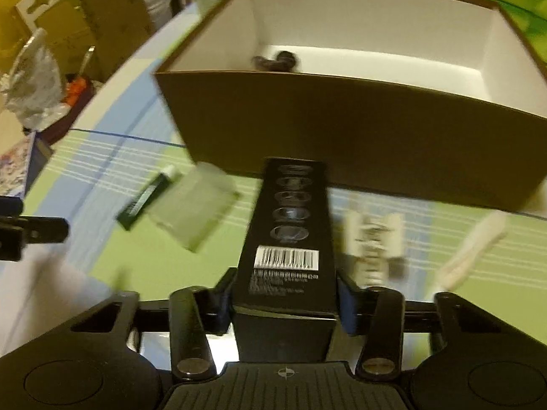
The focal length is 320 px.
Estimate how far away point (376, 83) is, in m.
0.19
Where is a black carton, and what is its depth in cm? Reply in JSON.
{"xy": [285, 308], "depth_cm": 10.7}
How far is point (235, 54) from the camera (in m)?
0.36
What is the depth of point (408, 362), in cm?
19.6
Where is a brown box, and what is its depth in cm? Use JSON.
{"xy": [416, 91], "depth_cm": 18.2}
